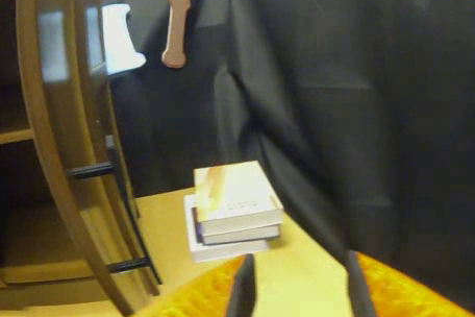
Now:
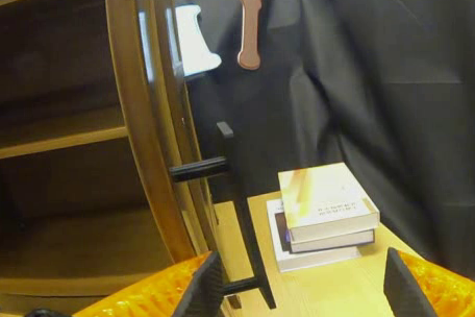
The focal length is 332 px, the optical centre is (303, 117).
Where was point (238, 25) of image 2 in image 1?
[165, 25]
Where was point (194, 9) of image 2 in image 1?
[123, 8]
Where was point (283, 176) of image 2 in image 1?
[199, 173]
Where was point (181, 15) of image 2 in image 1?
[109, 14]
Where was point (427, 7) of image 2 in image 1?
[345, 16]
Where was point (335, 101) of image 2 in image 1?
[256, 101]
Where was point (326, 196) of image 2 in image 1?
[236, 192]
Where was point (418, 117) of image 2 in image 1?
[331, 119]
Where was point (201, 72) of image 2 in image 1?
[125, 71]
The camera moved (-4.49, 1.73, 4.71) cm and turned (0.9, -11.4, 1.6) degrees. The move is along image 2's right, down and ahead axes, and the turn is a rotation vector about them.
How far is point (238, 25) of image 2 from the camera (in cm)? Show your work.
In image 1: (165, 25)
Lens distortion: too large to triangulate
Depth ≈ 100.7 cm
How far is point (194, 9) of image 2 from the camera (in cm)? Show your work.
In image 1: (123, 8)
Lens distortion: too large to triangulate
Depth ≈ 86.5 cm
